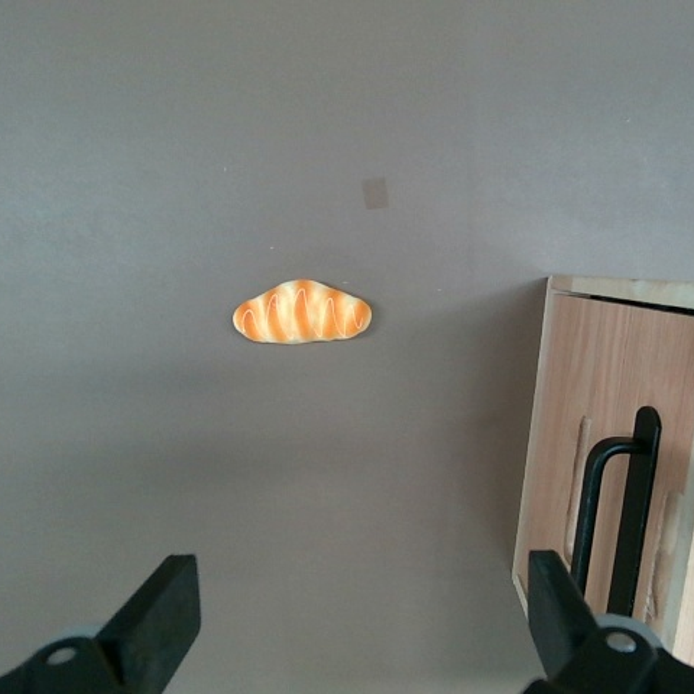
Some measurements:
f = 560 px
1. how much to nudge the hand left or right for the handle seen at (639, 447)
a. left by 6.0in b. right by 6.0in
b
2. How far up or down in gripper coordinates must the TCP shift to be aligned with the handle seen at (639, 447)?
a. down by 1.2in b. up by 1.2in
a
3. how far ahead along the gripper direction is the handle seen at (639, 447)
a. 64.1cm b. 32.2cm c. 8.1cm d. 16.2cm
d
